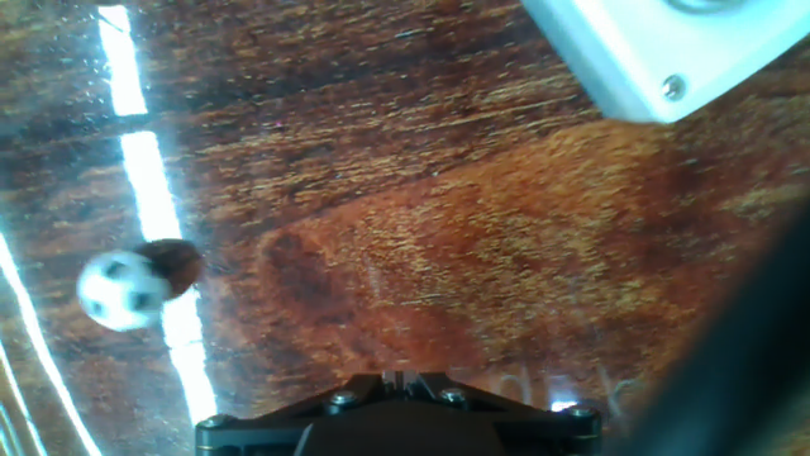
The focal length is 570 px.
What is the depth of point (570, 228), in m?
0.261
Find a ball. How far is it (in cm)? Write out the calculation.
Location: (122, 286)
Endpoints: (104, 326), (141, 255)
Apparent size = sqrt((141 - 104)^2 + (326 - 255)^2) = 80 px
Real size: about 3.2 cm
Depth = focal length * real size / apparent size = 570 * 3.2 / 80 = 22.8 cm
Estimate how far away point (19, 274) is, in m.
0.291
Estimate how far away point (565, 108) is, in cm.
25.1
